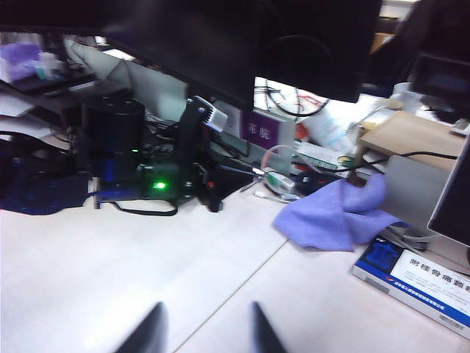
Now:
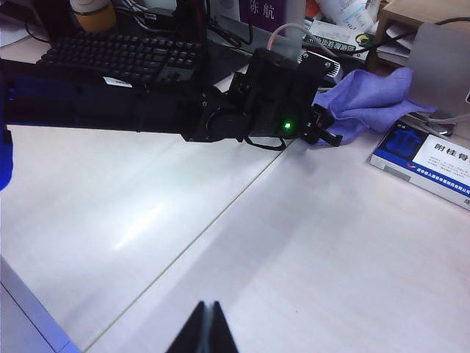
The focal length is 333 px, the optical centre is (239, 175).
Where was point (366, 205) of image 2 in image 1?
[348, 315]
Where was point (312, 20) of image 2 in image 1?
[300, 141]
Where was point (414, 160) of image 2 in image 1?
[391, 274]
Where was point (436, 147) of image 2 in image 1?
[411, 262]
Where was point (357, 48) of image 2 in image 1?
[338, 167]
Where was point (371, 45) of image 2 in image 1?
[351, 166]
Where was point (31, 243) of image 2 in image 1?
[23, 335]
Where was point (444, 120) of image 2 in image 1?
[418, 239]
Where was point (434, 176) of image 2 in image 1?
[410, 291]
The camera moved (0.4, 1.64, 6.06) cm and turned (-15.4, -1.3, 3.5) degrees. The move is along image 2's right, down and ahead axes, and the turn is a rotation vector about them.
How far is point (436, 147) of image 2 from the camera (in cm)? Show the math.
Same point in image 1: (411, 262)
Lens distortion: small
Without the rotation = (411, 262) rotated by (15.4, 1.3, -3.5) degrees = (418, 161)
Disparity in x = 418 - 436 = -18 px
Pixels from centre = 418 - 239 = 179 px
Depth = (focal length × move right - pixels from centre × move ahead) / disparity = (333 × 0.4 - 179 × 6.06) / (-18) = (133.2 - 1084.74) / (-18) = -951.54 / (-18) = 52.9 cm
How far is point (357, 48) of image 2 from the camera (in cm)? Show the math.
Same point in image 1: (338, 167)
Lens distortion: small
Without the rotation = (338, 167) rotated by (15.4, 1.3, -3.5) degrees = (348, 67)
Disparity in y = 67 - 48 = 19 px
Pixels from centre = 67 - 175 = -108 px
Depth = (focal length × move down - pixels from centre × move ahead) / disparity = (333 × 1.64 - (-108) × 6.06) / 19 = (546.12 - (-654.48)) / 19 = 1200.6 / 19 = 63.2 cm
